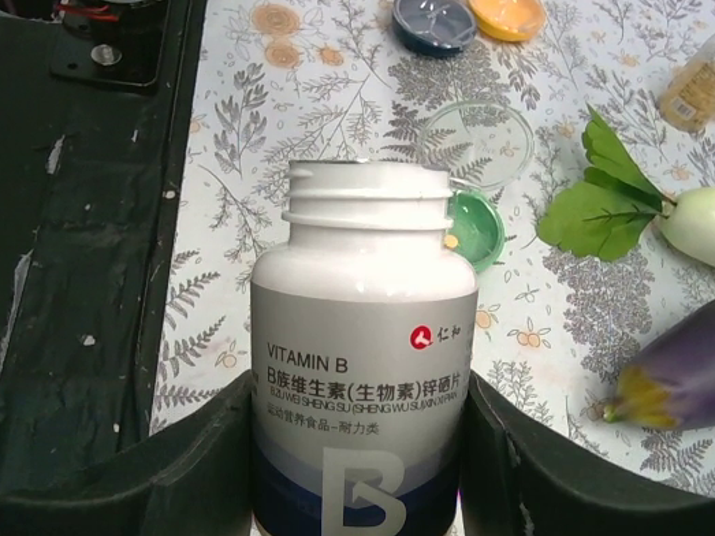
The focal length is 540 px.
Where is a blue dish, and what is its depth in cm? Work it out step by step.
Location: (434, 22)
Edge pixels: (393, 13), (476, 34)
Apparent size = sqrt((476 - 393)**2 + (34 - 13)**2) = 86 px
Actual size ~ 7.3 cm
Distance from the camera = focal length * actual size / apparent size = 540 * 7.3 / 86 = 45.8 cm
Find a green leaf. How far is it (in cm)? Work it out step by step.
Location: (591, 220)
Edge pixels: (551, 204), (638, 241)
Apparent size = sqrt((638 - 551)**2 + (241 - 204)**2) = 95 px
Actual size ~ 7.3 cm
Distance from the camera = focal length * actual size / apparent size = 540 * 7.3 / 95 = 41.5 cm
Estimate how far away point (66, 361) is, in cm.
28.5
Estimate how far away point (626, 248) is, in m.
0.398
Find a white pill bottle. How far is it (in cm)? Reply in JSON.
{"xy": [367, 306], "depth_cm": 9.8}
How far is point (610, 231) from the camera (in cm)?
40.1
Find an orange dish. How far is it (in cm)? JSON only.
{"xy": [509, 12], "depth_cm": 48.5}
